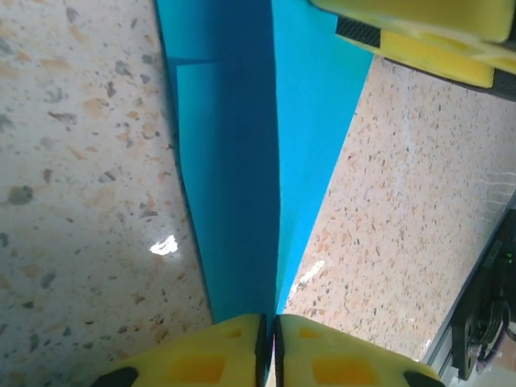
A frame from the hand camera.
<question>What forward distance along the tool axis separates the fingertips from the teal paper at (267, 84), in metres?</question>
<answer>0.018 metres</answer>
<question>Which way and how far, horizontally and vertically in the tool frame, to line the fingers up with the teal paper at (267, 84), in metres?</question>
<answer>0.001 metres to the left, 0.059 metres up</answer>
